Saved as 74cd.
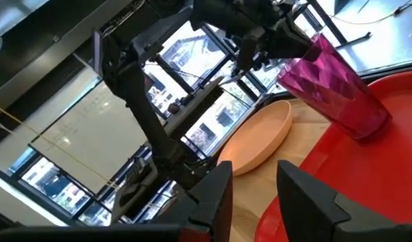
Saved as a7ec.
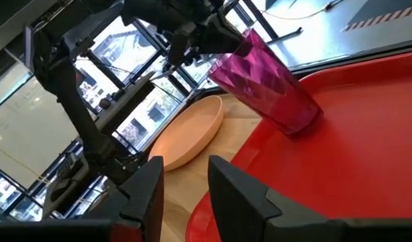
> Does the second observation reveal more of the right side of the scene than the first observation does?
Yes
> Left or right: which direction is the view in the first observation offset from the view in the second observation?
Left
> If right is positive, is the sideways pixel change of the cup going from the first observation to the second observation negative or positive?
Negative
